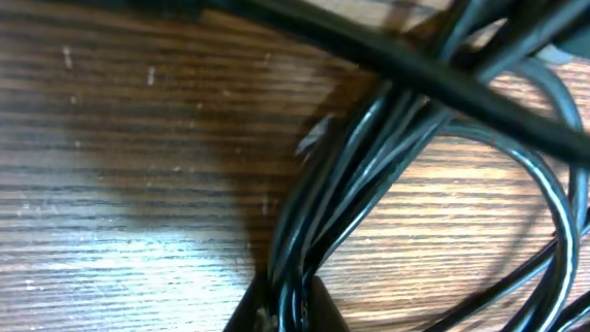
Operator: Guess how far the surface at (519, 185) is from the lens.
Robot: 9.6 cm
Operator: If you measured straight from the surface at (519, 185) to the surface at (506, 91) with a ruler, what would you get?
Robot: 3.4 cm
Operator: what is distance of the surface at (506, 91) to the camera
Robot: 7.7 cm
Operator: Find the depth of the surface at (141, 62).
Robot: 5.8 cm
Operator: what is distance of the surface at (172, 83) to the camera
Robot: 6.0 cm
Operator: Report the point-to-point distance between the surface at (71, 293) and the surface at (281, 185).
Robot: 6.0 cm
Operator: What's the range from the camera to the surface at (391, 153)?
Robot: 7.4 cm
